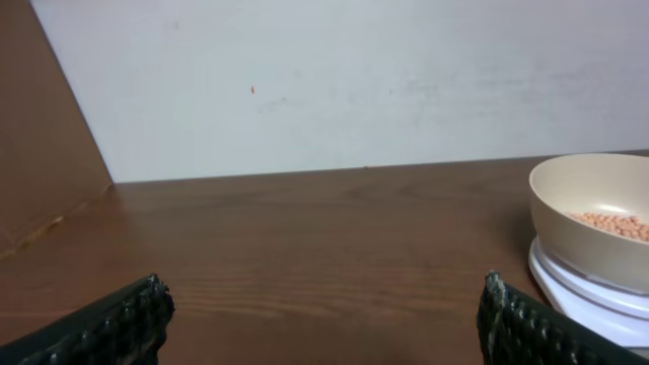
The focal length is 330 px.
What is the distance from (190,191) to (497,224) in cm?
52.2

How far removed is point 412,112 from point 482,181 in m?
0.166

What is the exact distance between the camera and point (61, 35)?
0.565 m

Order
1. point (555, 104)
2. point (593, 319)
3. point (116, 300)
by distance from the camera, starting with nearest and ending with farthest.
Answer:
point (116, 300)
point (593, 319)
point (555, 104)

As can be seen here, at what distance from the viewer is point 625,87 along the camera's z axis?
53.2cm

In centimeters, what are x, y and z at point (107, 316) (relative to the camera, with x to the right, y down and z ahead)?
(-4.9, 3.0, 7.2)

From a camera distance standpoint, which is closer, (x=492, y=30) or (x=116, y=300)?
(x=116, y=300)

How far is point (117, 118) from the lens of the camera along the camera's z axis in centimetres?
62.6

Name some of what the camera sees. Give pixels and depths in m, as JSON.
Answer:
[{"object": "bowl", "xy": [593, 232], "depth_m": 0.250}]

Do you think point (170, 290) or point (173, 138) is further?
point (173, 138)

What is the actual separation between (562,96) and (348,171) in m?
0.382

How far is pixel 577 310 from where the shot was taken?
0.276m

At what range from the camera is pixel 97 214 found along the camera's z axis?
1.894ft

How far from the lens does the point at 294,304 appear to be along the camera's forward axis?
347mm

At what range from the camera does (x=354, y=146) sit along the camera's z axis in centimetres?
61.4

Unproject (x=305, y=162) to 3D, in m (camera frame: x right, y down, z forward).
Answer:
(-0.041, -0.039, 0.637)

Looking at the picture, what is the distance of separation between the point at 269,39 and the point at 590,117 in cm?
56.1

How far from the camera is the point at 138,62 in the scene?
0.575 m
